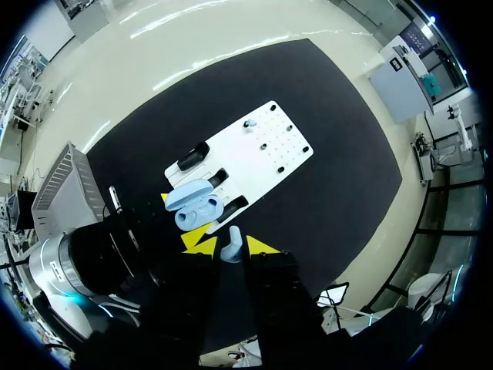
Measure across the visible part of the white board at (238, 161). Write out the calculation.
True size ≈ 15.8 cm
Edge pixels: (218, 133), (262, 195)
Apparent size = √((262 − 218)² + (195 − 133)²) = 76 px
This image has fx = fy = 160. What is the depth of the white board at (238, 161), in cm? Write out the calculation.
Depth = focal length × true size / apparent size = 160 × 15.8 / 76 = 33.3 cm
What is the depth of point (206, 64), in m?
0.357
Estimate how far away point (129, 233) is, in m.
0.145
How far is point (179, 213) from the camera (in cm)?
14.6
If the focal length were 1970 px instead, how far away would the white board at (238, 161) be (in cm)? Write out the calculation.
Depth = focal length × true size / apparent size = 1970 × 15.8 / 76 = 409.6 cm
